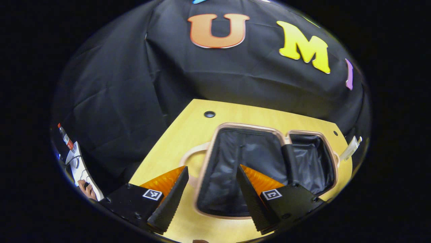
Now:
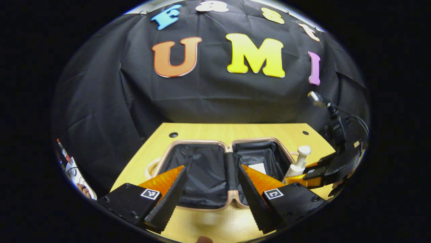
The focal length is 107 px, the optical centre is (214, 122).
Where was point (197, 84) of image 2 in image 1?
[245, 60]
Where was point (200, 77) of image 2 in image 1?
[247, 53]
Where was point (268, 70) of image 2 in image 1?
[317, 64]
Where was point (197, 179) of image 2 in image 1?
hidden
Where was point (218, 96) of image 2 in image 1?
[266, 77]
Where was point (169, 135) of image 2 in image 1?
[204, 115]
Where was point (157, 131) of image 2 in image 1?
[187, 108]
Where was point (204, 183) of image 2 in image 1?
hidden
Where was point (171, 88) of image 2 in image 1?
[211, 60]
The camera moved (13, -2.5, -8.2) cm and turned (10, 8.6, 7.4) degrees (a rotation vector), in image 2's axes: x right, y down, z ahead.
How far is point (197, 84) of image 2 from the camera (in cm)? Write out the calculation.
In image 1: (245, 60)
Lens distortion: too large to triangulate
Estimated depth ~ 54.4 cm
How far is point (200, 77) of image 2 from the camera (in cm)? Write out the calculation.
In image 1: (247, 53)
Lens distortion: too large to triangulate
Estimated depth ~ 52.6 cm
